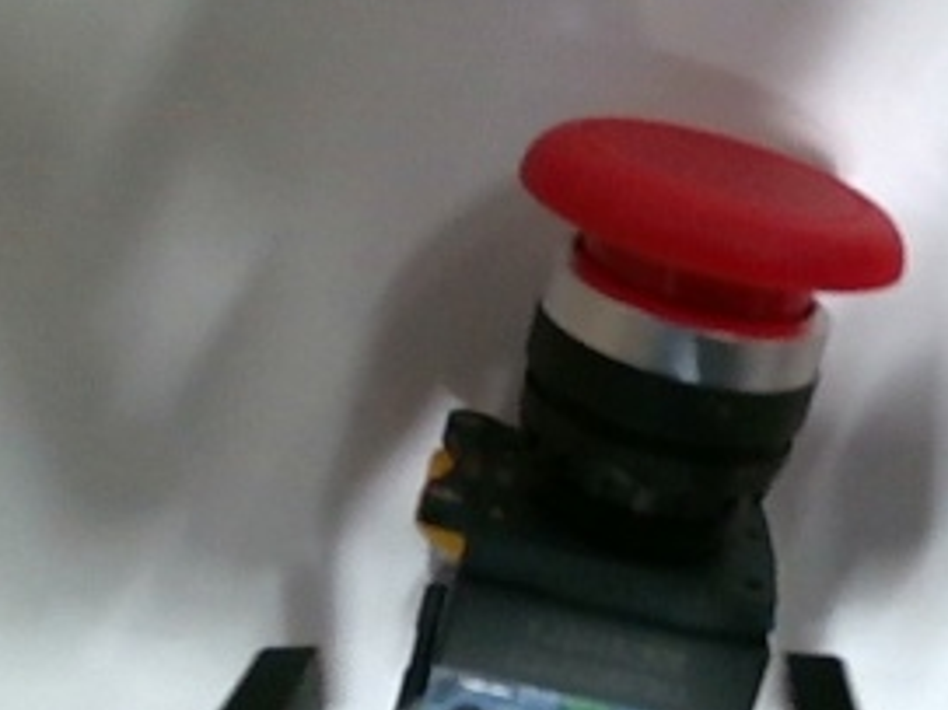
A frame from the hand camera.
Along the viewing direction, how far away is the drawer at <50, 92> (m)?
approx. 0.173 meters

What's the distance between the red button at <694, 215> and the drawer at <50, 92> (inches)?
approx. 3.4 inches

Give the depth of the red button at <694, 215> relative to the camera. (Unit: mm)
approx. 153 millimeters

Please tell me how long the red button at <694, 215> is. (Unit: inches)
approx. 1.8 inches

